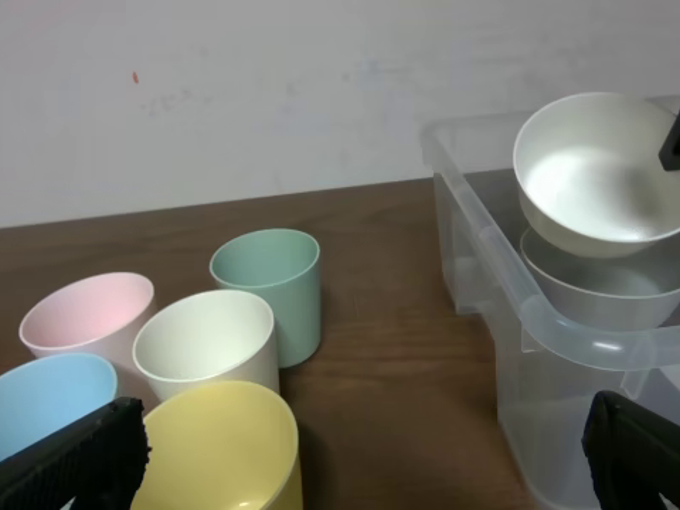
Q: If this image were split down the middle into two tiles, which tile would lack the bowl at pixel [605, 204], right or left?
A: left
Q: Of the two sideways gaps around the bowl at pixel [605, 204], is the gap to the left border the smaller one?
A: no
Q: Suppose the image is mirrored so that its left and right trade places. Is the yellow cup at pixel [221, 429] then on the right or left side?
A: right
